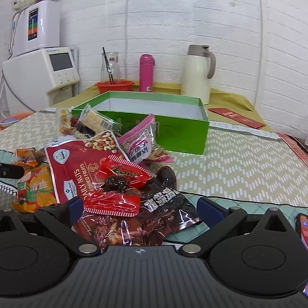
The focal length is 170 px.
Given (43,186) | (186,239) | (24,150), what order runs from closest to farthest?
(186,239)
(43,186)
(24,150)

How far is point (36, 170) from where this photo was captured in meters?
0.226

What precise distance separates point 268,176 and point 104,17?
0.968m

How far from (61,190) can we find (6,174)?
0.078 metres

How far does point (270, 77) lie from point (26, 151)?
0.968 metres

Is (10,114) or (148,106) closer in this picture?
(148,106)

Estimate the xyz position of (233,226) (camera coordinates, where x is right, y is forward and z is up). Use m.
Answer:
(0.038, 0.072, -0.033)

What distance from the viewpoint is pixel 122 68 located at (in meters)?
0.821

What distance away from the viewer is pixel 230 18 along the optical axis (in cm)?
58.2

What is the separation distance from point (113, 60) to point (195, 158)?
625 mm

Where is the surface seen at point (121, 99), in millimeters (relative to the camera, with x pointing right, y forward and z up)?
(-98, 516, 166)

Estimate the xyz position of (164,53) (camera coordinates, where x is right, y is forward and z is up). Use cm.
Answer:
(5.8, 74.6, 47.5)

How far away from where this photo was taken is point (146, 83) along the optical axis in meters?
0.750

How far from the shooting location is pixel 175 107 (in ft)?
1.634

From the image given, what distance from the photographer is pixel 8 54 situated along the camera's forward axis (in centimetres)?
69.5

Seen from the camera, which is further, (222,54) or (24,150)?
(222,54)

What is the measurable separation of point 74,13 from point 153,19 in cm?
46.3

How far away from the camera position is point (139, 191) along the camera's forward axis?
8.08 inches

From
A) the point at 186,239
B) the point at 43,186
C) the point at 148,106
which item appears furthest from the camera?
the point at 148,106

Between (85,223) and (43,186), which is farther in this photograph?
(43,186)

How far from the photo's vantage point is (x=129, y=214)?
0.181 metres

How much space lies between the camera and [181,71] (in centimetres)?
77.3

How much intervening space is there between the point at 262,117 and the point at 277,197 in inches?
27.41
